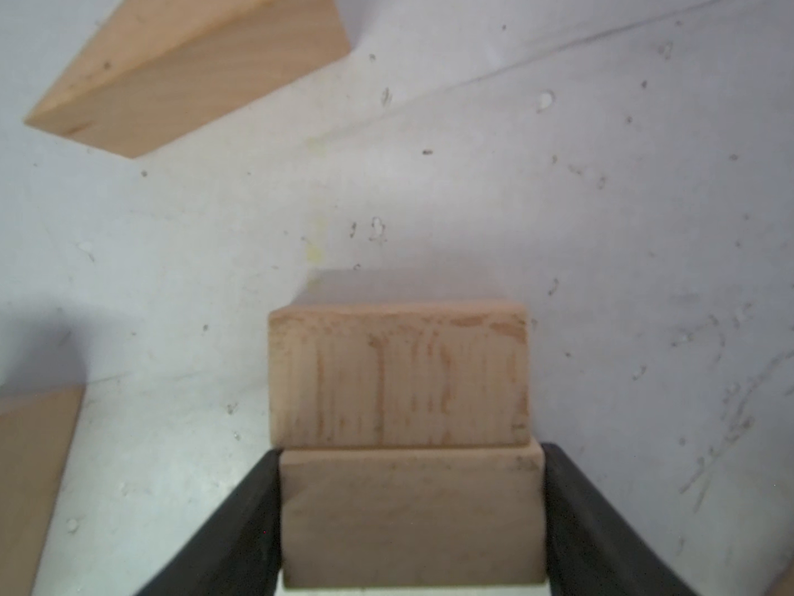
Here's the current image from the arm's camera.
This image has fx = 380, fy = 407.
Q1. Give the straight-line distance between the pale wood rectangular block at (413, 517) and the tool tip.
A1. 16 millimetres.

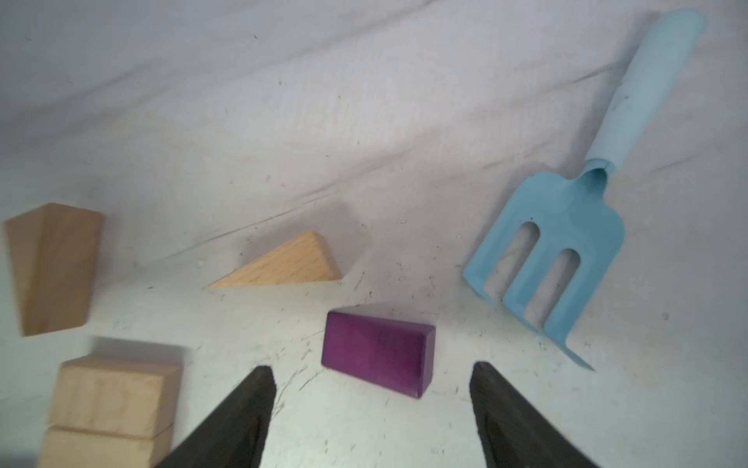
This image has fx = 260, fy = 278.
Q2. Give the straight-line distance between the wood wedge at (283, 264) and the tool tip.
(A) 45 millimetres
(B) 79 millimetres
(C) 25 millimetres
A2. (B)

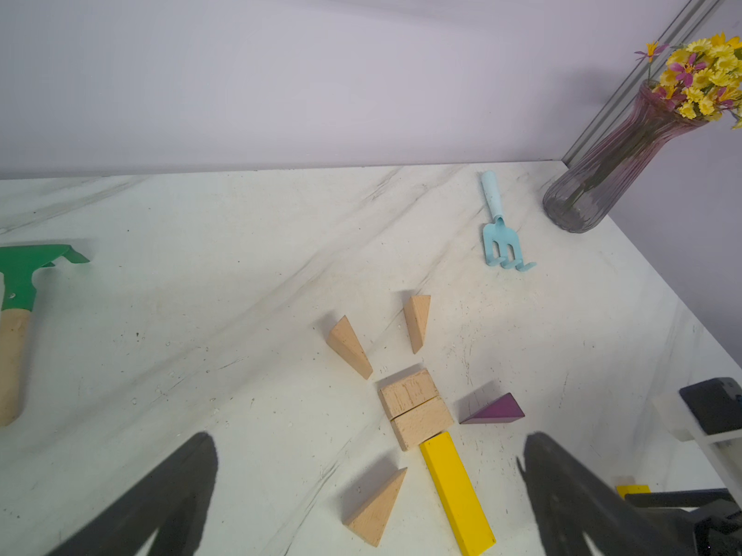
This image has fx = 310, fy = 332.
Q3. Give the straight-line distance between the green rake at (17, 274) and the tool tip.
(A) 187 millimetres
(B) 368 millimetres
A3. (B)

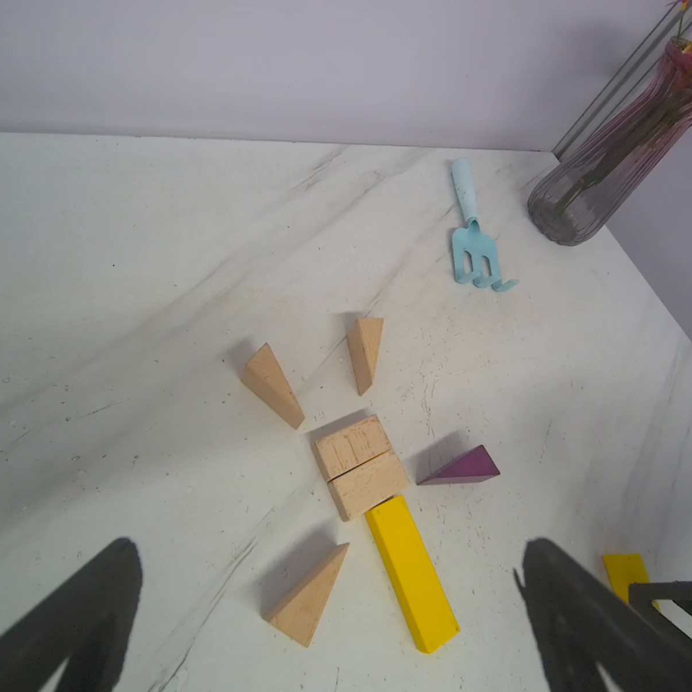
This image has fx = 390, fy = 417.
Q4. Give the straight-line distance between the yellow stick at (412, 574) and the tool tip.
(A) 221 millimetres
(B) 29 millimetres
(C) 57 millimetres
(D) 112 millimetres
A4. (A)

